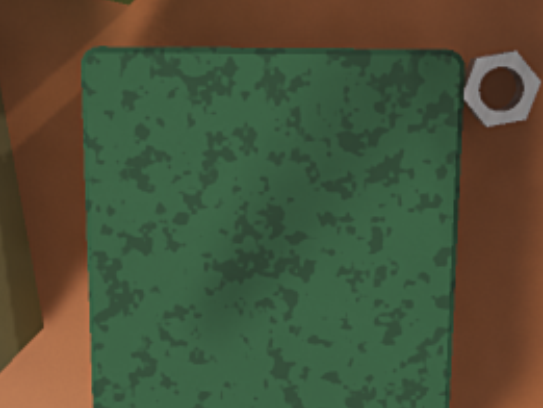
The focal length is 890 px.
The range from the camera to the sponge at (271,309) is 5.9 inches.
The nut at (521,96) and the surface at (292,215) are 2.1 inches apart.
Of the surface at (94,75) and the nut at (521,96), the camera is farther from the nut at (521,96).
